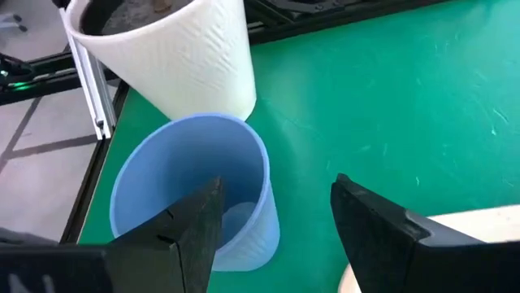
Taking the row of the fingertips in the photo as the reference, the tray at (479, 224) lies below it.
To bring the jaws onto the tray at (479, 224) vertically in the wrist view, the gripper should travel 4.8 cm down.
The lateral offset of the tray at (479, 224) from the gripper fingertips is 12.8 cm to the right.
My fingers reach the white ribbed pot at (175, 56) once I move 6.7 cm to the left, 5.0 cm up and 9.1 cm forward.
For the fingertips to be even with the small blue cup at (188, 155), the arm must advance 5.4 cm.
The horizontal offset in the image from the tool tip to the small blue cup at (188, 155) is 5.3 cm to the left.
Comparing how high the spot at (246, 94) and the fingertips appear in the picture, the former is higher.
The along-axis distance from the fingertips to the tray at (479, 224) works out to 4.1 cm.
